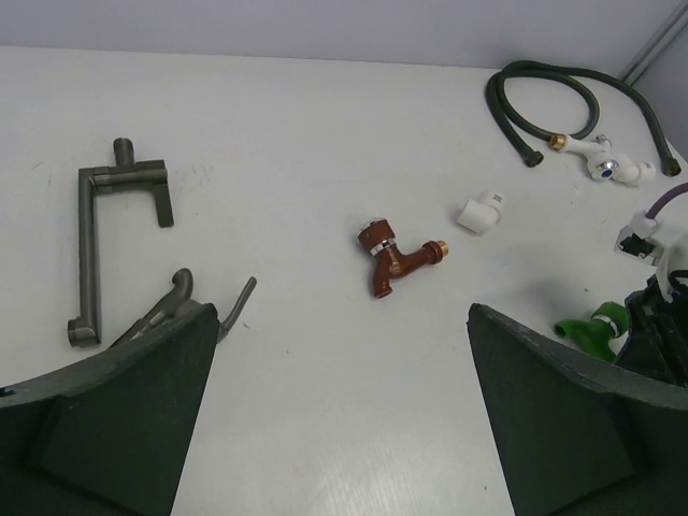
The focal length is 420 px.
Comparing the small white elbow fitting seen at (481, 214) with the dark red faucet, which one lies closer to the fingertips of the gripper?
a. the small white elbow fitting
b. the dark red faucet
b.
Horizontally, is the grey lever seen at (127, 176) to the left or right of the gripper in the frame?
a. left
b. right
a.
Would the fingertips end up short of the grey lever if the gripper moved forward exactly 0.57 m?
a. Yes
b. No
b.
